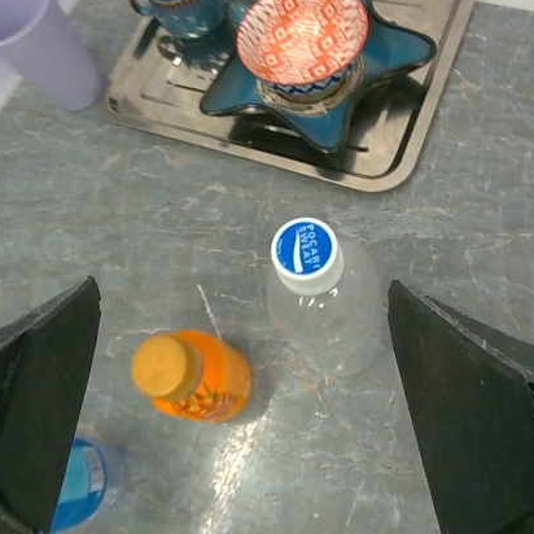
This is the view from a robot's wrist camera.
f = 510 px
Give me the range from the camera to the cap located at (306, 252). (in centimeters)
21.9 centimeters or so.

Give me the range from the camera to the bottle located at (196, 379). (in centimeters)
32.3 centimeters or so.

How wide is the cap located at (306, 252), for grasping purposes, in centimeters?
2.9 centimeters, roughly.

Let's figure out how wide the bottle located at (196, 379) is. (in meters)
Close to 0.059 meters.

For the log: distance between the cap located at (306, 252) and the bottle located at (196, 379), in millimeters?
147 millimeters

